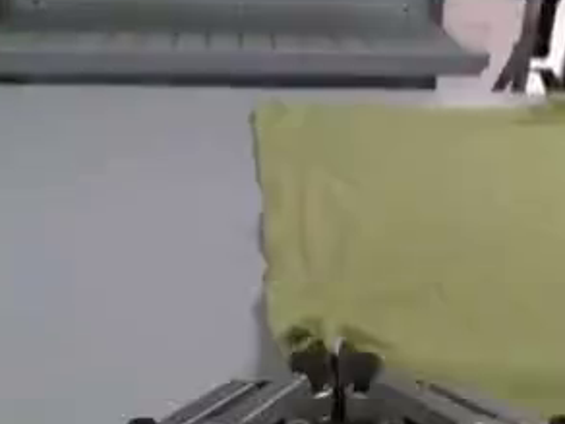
What's the distance from my viewpoint to point (387, 33)? Measure in inches. -> 47.9 inches
What's the distance from my viewpoint to point (62, 8)? Measure in inches. -> 51.2 inches
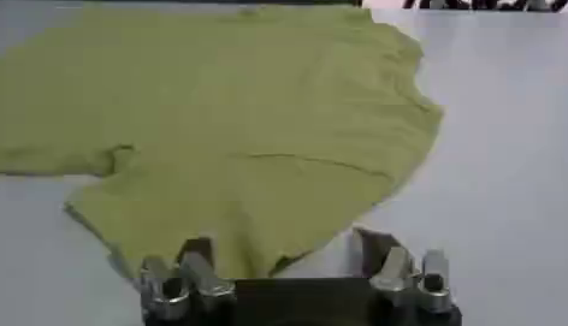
What's the distance from my viewpoint to point (497, 16)? Measure in inches. -> 22.7 inches
What's the distance from my viewpoint to the T-shirt located at (216, 124)? Measure in inches. -> 13.2 inches
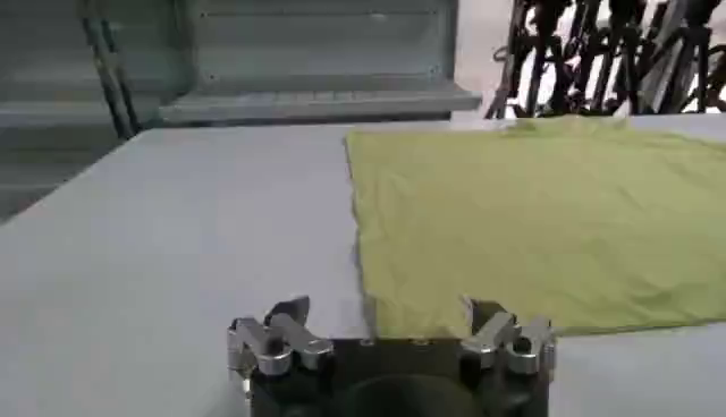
What's the distance from my viewpoint to point (180, 18)? Measure in inches. -> 47.0 inches
What's the distance from my viewpoint to the T-shirt located at (545, 215)? Measure in inches. -> 13.9 inches
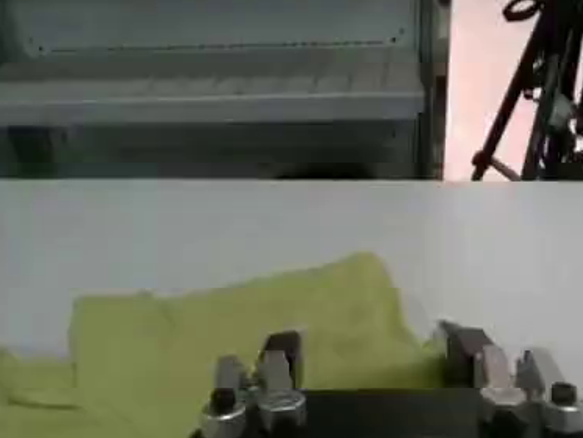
What's the distance from my viewpoint to point (549, 86)? Measure in inches. -> 31.4 inches
What's the distance from my viewpoint to point (485, 169)? Measure in inches. -> 45.0 inches
